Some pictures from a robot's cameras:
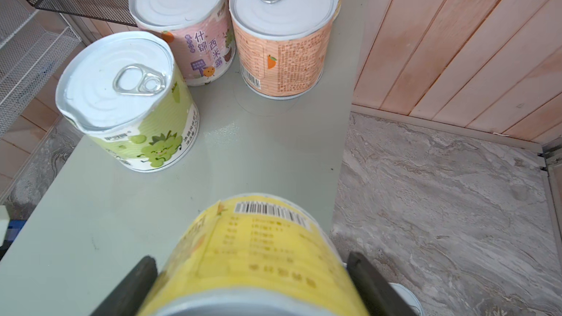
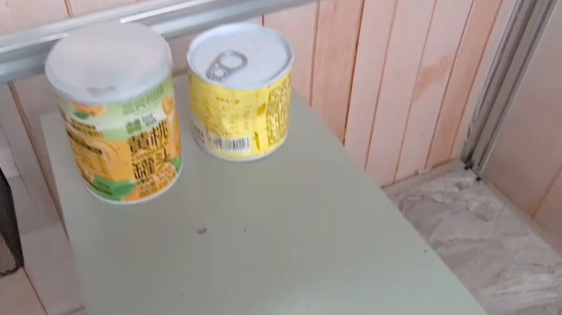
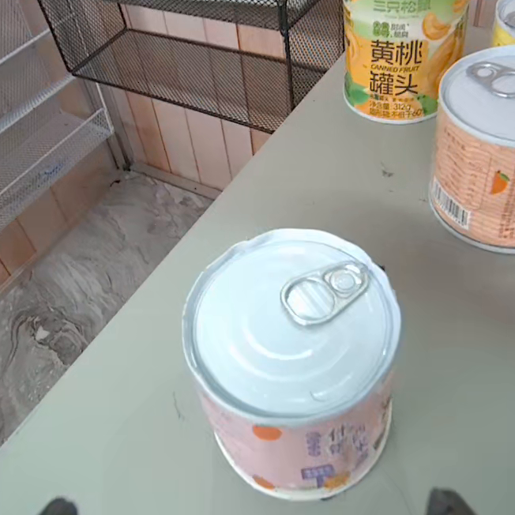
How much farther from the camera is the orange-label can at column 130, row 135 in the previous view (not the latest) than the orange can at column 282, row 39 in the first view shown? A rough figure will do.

14 centimeters

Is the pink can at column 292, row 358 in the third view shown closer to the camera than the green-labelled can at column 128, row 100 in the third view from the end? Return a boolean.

False

